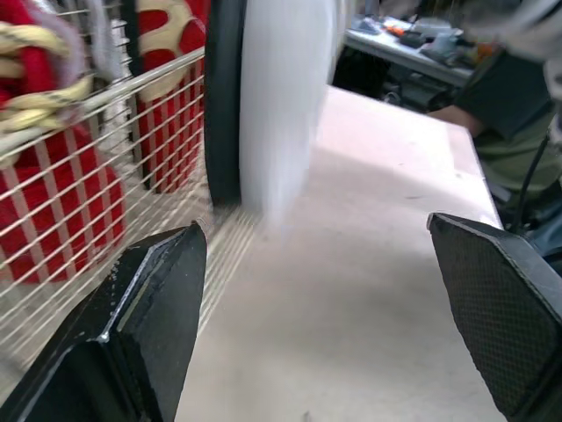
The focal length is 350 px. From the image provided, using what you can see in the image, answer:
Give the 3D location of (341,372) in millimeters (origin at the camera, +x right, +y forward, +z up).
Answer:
(36, 219, -103)

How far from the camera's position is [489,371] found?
7.2 cm

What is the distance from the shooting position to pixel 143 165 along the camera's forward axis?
24.8cm

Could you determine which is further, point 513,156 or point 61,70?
point 513,156

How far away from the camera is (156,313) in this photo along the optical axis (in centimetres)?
6.2

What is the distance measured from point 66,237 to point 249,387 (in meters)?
0.128

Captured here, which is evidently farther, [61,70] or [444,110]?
[444,110]

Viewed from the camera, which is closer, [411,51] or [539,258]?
[539,258]

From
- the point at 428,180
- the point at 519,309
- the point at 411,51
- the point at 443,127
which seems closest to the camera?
the point at 519,309

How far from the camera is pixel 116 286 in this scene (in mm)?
61

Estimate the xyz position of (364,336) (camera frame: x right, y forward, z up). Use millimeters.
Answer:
(57, 242, -89)

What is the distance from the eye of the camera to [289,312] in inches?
9.71

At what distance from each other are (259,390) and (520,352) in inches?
6.64

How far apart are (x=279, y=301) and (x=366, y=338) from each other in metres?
0.066

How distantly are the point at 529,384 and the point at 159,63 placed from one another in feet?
0.782

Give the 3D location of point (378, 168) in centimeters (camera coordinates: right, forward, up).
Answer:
(12.0, 44.3, 5.3)

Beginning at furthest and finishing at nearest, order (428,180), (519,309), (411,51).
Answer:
(411,51) → (428,180) → (519,309)

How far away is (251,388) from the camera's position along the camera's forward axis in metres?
0.200

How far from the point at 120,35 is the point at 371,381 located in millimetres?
268

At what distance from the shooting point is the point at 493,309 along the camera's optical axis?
7.0 cm

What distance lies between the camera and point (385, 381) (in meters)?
0.219

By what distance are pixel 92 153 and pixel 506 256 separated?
15.1 cm

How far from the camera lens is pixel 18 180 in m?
0.117
